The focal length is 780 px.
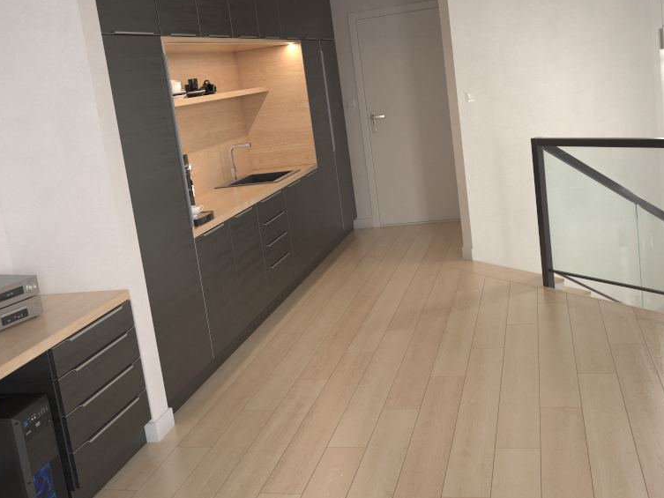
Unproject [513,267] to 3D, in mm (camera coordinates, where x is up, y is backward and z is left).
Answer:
(-149, -6420, -1480)

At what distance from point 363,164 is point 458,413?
14.9 feet

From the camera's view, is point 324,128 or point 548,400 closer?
point 548,400

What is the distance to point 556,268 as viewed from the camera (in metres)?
5.20

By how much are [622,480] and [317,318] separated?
264cm

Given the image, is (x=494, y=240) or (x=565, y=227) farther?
(x=494, y=240)

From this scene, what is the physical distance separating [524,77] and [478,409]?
136 inches

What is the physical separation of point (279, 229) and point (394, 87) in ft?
8.61

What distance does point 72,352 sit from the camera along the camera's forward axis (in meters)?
3.12

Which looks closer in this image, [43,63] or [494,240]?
[43,63]

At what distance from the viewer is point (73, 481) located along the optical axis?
3.11 meters

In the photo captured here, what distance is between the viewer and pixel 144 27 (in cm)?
385

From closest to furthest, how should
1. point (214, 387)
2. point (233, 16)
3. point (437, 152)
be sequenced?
point (214, 387) < point (233, 16) < point (437, 152)

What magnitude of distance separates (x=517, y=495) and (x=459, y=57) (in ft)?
12.5

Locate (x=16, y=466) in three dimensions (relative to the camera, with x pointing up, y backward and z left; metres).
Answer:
(-0.80, -2.87, 1.15)

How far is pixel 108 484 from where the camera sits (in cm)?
337

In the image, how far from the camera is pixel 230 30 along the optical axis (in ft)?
16.3

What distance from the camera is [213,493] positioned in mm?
3189

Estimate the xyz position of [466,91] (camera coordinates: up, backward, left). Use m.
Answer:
(1.21, -5.95, -1.02)

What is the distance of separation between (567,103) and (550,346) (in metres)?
2.95

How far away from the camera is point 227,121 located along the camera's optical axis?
251 inches

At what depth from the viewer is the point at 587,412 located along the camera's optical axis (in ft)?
11.3

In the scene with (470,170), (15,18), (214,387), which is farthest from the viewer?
(470,170)
